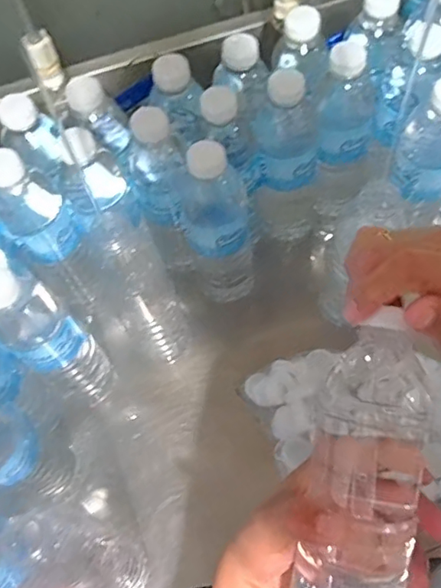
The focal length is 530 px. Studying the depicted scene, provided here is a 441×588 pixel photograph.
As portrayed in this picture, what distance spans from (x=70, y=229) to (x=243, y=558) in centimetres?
35.4

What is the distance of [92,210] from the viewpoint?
53.3 cm

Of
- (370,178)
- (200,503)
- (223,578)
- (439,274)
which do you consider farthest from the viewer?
(370,178)

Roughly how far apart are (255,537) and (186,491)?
0.253 meters

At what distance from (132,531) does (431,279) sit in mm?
392

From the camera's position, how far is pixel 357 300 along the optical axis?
10.49 inches

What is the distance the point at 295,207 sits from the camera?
63.5cm

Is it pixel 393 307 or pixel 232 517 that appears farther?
pixel 232 517

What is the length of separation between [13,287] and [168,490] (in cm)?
24.8

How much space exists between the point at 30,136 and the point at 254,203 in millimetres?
235

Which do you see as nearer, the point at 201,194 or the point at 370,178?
the point at 201,194

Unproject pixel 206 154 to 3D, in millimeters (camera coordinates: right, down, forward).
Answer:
(-10, -110, 447)

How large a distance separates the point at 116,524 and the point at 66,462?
0.282 feet

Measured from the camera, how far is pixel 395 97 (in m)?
0.532

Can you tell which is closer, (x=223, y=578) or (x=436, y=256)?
(x=436, y=256)

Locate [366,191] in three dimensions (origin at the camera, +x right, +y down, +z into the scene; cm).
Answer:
(16.8, -11.4, 61.8)

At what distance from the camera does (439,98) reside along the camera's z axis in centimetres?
45.1

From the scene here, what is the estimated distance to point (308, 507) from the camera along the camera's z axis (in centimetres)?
26.2

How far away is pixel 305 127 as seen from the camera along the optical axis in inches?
20.94

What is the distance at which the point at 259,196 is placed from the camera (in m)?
0.606

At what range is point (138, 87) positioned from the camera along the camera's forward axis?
553 mm

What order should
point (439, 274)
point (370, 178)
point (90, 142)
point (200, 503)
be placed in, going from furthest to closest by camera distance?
1. point (370, 178)
2. point (200, 503)
3. point (90, 142)
4. point (439, 274)

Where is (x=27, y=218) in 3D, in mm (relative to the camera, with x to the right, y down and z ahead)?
(-175, -66, 510)
